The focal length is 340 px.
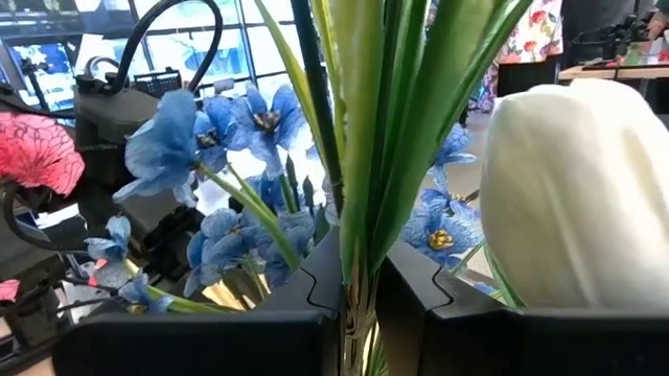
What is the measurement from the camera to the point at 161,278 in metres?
0.254

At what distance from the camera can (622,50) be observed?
218.8 cm

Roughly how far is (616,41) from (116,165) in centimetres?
299.5

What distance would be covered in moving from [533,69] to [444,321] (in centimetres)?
479.7

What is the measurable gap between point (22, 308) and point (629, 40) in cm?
311.1

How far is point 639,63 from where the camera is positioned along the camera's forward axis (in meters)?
2.018

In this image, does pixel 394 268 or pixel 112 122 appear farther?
pixel 112 122

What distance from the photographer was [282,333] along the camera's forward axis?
3.4cm

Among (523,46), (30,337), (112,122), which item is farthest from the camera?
(523,46)

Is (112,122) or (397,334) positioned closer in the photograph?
(397,334)

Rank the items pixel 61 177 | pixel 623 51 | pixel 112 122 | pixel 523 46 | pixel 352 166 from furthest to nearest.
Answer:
pixel 523 46, pixel 623 51, pixel 61 177, pixel 112 122, pixel 352 166

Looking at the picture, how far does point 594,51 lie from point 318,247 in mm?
3094

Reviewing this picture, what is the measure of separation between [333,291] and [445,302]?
0.81 inches

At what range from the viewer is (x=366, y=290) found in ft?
0.278

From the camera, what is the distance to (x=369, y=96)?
0.216 feet

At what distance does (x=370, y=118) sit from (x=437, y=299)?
3.6 centimetres

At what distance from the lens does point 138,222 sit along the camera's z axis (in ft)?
0.769

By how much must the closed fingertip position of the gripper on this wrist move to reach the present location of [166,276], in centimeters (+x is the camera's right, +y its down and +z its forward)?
(-13.6, 5.0, 14.7)

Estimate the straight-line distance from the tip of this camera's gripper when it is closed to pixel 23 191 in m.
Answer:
0.324

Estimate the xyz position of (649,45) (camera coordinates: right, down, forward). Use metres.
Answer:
(1.987, -0.877, 2.113)

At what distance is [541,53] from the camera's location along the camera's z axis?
3832 millimetres

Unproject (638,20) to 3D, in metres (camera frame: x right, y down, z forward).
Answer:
(1.976, -1.067, 2.180)

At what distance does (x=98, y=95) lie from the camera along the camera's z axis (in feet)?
0.864

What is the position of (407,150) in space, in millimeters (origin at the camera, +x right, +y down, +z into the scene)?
(15, -7, 70)

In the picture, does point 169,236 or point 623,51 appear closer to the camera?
point 169,236

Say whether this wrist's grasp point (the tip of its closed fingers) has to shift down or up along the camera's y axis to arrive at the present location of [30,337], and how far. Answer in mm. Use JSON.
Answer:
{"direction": "down", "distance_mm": 183}

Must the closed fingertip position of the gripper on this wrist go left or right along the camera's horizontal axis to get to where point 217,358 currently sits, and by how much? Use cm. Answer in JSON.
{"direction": "left", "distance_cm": 2.2}
